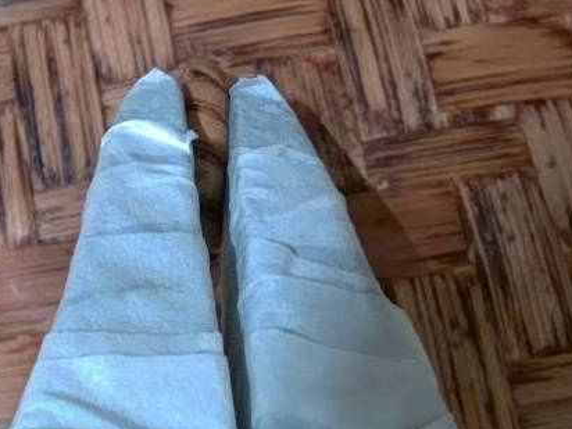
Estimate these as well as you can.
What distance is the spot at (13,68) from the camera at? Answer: 0.154 m
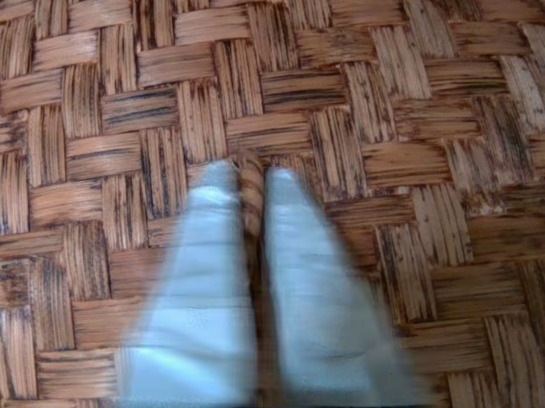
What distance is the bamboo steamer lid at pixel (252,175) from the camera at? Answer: 0.137 m
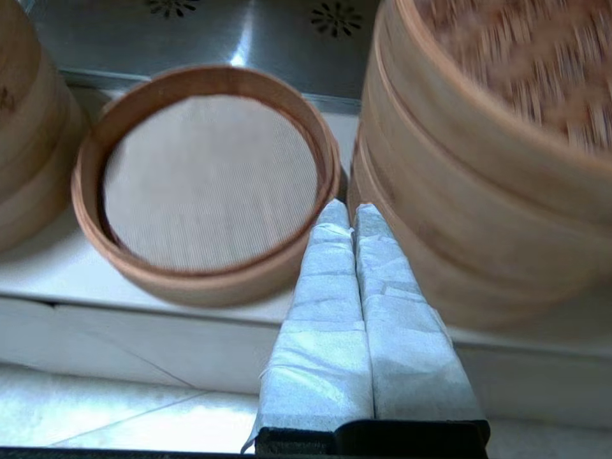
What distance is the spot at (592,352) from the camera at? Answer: 0.419 m
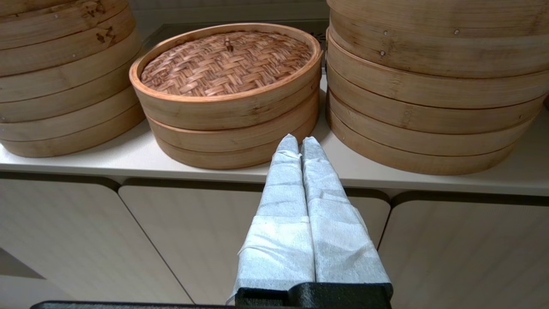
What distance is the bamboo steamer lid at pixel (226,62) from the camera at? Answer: 0.387 m
